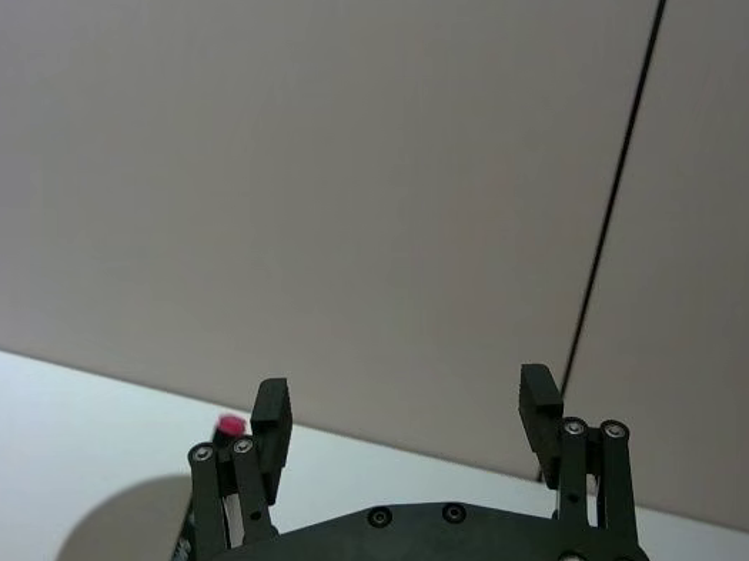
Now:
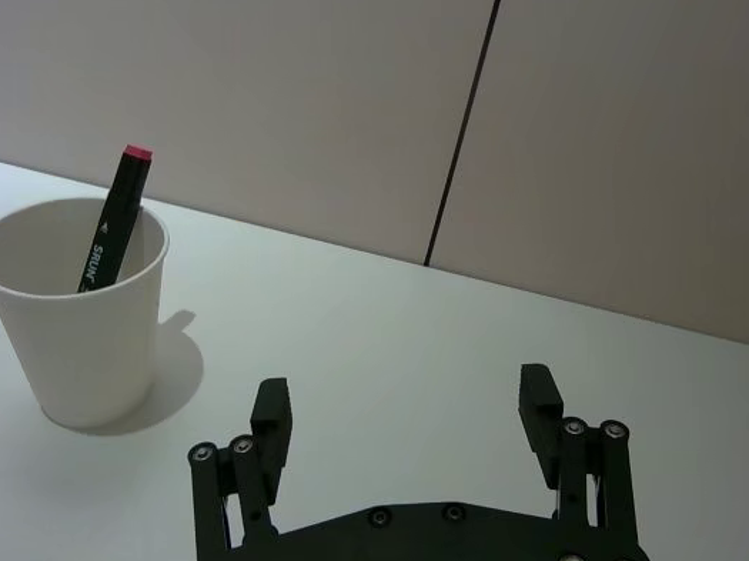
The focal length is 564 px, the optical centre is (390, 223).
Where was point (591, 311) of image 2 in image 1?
out of view
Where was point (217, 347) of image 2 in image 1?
out of view
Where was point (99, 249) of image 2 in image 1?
out of view
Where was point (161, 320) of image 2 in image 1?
out of view
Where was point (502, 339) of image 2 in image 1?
out of view
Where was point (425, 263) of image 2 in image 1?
hidden
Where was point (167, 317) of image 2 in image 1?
out of view
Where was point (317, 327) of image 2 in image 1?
out of view
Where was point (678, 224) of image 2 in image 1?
out of view
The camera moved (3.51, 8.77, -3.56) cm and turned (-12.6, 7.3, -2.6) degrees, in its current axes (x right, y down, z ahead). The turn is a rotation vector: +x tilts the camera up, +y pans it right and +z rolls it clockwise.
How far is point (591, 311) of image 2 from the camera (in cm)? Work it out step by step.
Same point in image 1: out of view, so can't triangulate
Depth by eye ≈ 51.4 cm
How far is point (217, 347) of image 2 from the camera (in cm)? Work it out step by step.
Same point in image 1: out of view, so can't triangulate
Depth by eye ≈ 39.8 cm
